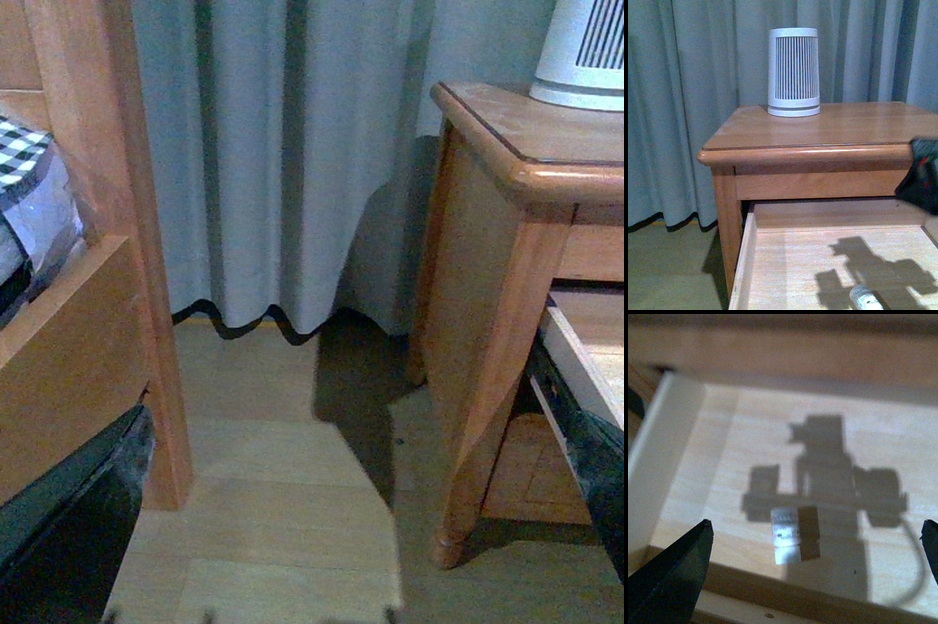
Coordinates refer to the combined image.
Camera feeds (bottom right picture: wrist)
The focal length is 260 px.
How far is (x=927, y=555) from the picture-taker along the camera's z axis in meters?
0.095

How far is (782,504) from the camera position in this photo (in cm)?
29.7

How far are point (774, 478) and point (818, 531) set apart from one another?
81mm

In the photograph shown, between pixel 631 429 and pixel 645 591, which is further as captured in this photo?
pixel 631 429

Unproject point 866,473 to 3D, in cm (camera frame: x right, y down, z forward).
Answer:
(9.6, 0.6, 29.1)

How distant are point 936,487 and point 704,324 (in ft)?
0.893

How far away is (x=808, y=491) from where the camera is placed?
0.974ft

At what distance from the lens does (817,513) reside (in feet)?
0.939

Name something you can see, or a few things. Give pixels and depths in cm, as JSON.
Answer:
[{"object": "medicine bottle", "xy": [786, 534], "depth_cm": 27.6}]

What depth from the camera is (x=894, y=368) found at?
0.187 m

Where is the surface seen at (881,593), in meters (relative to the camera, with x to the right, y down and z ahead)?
(0.098, 0.123, 0.247)

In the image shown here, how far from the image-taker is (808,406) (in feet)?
1.089

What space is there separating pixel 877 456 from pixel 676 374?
9.73 inches

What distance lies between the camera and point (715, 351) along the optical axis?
0.221 metres

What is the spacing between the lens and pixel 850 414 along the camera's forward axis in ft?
1.042

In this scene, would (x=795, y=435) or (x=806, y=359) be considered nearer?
(x=806, y=359)

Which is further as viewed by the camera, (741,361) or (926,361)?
(741,361)

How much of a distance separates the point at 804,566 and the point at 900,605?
9.9cm
